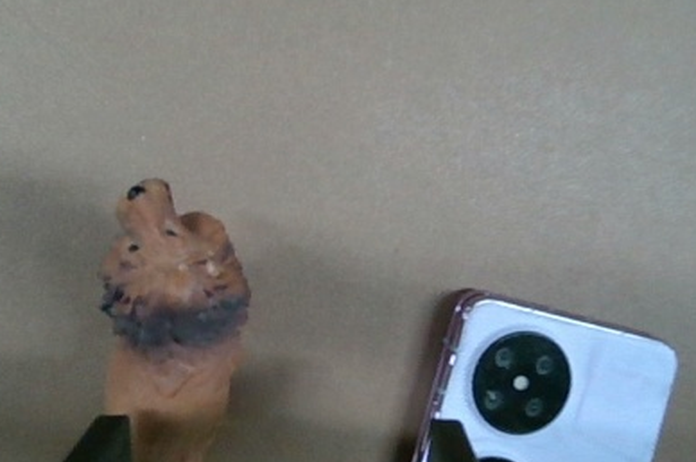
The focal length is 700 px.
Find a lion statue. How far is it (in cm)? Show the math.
Pixel: (169, 371)
Edge pixels: (106, 389), (230, 389)
Size in the image = 230 − 106 = 124 px
Real size ≈ 2.9 cm
Depth = focal length × real size / size in the image = 700 × 2.9 / 124 = 16.4 cm
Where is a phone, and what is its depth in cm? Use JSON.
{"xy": [546, 428], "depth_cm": 20.8}
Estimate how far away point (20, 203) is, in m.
0.20
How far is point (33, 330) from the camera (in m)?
0.20
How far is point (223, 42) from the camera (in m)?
0.20
